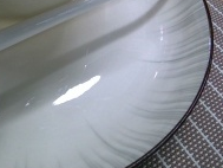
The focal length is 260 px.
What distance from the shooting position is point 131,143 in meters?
0.09

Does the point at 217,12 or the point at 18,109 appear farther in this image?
the point at 217,12

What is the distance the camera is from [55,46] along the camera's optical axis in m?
0.13

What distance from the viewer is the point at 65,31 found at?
0.14 m

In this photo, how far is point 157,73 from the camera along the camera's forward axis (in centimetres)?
12.4

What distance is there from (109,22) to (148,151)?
0.08 meters

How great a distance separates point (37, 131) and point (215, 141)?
0.08m

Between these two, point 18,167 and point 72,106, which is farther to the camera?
point 72,106

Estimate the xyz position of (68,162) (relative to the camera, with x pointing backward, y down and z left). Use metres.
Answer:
(-0.093, 0.028, 0.015)

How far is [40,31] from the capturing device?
12.8 centimetres

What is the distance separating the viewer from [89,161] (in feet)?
0.30

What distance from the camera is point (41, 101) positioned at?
0.11m

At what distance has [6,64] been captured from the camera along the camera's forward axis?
0.12 metres

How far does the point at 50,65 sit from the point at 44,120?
28 millimetres

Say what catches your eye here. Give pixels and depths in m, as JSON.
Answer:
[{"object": "plate", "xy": [101, 98], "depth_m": 0.118}]

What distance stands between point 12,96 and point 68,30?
47 mm

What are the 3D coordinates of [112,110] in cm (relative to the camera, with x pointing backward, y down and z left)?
(-11.4, 1.1, 0.0)

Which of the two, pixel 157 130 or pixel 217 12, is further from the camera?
pixel 217 12
